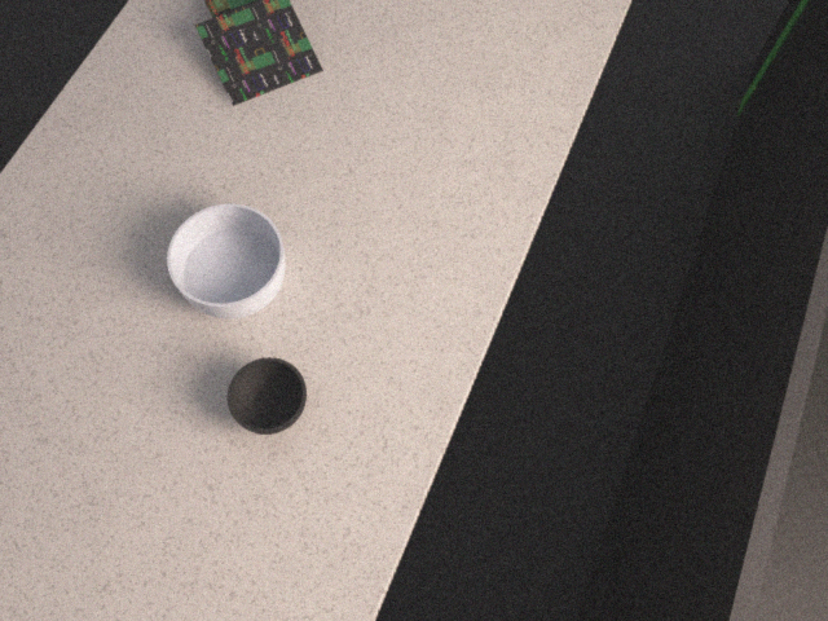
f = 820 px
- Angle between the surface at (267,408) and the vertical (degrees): 90
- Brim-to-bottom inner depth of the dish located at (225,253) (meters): 0.05
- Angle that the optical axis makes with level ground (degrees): 66
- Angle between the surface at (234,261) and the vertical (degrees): 90
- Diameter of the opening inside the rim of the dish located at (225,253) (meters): 0.13
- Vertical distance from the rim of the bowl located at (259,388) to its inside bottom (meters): 0.04
